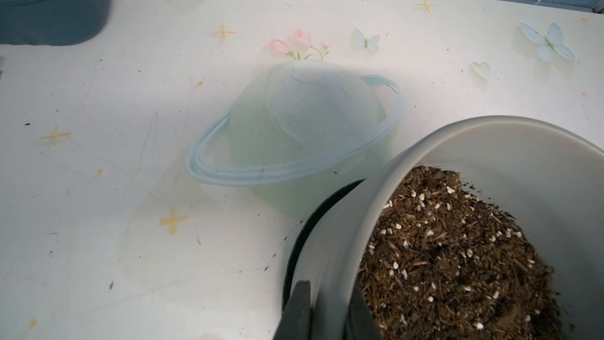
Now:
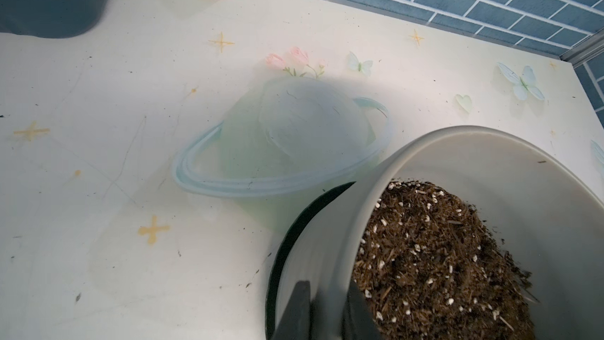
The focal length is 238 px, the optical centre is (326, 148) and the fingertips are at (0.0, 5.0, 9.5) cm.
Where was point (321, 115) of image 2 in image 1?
[328, 97]
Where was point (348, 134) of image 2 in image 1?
[357, 114]
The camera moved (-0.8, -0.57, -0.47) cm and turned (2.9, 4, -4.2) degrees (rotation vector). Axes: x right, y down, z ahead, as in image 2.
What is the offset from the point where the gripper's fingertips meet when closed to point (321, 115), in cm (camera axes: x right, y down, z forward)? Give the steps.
Match in image 1: (328, 97)
Lens distortion: small
With the camera's turn undone = (328, 97) rotated by (-2.9, -4, 4.2) degrees = (315, 109)
Parallax in x = 315 - 321 = -6 px, too small to triangulate
Depth by eye ≈ 30.9 cm
Right of the camera ≈ -0.6 cm
Down from the camera ≈ -4.1 cm
Offset = (right, down, depth) - fingertips = (-0.6, -4.1, 30.9) - (0.0, 5.0, 9.5) = (-0.6, -9.1, 21.4) cm
Is that point where the fingertips would close? no
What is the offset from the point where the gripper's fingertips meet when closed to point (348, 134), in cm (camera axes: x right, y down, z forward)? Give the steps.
Match in image 1: (357, 114)
Lens distortion: small
With the camera's turn undone = (357, 114) rotated by (-2.9, -4, 4.2) degrees = (342, 128)
Parallax in x = 342 - 348 = -6 px, too small to triangulate
Depth by eye ≈ 31.1 cm
Right of the camera = (x - centre x) · depth / focal length = (348 - 326) · 31.1 / 238 = 2.9 cm
Down from the camera = (y - centre y) · depth / focal length = (134 - 148) · 31.1 / 238 = -1.8 cm
Offset = (right, down, depth) - fingertips = (2.9, -1.8, 31.1) - (0.0, 5.0, 9.5) = (2.9, -6.8, 21.6) cm
Is that point where the fingertips would close? no
